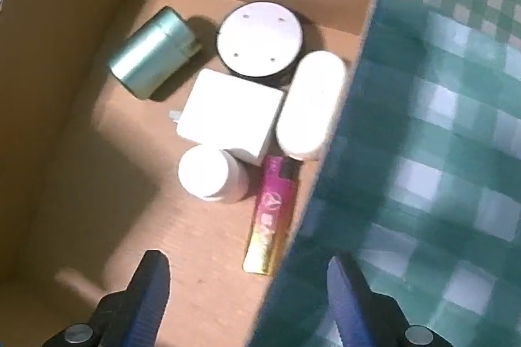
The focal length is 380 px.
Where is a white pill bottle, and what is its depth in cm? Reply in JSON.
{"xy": [210, 174], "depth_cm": 21.1}
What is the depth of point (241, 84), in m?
0.244
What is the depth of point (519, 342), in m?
0.207
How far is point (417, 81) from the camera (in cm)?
25.2
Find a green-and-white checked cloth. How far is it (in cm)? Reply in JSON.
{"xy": [511, 198], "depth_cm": 22.5}
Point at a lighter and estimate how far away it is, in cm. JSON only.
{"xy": [272, 214], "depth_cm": 24.8}
